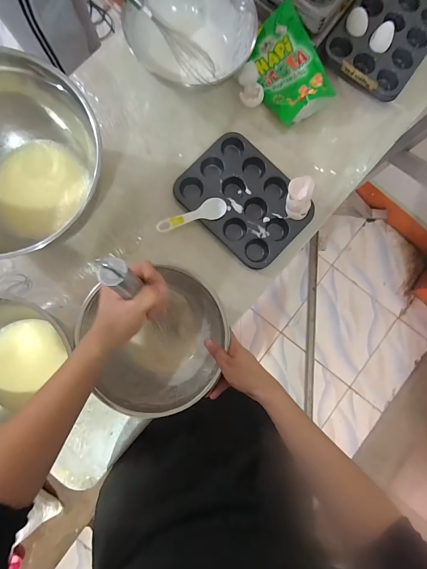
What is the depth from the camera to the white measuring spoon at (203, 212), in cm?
56.6
